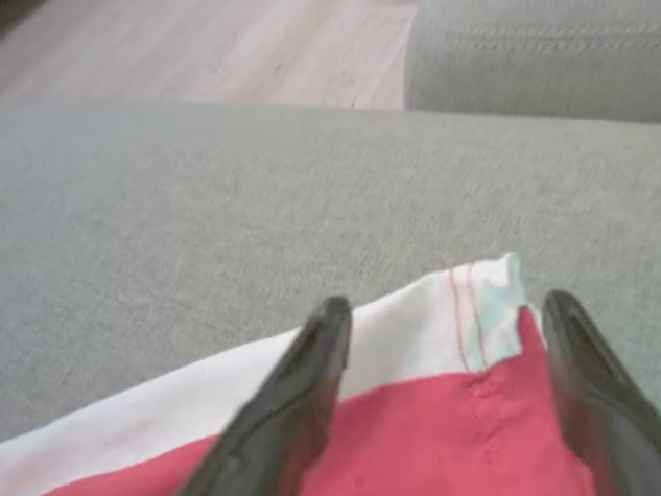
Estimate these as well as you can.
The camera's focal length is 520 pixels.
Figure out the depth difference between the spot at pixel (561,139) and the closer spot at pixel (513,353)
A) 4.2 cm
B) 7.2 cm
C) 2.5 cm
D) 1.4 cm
B)
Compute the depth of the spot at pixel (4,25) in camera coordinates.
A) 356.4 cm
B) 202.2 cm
B)
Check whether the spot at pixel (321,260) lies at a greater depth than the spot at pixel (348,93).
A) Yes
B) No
B)
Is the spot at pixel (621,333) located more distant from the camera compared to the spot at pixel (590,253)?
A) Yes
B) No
B)
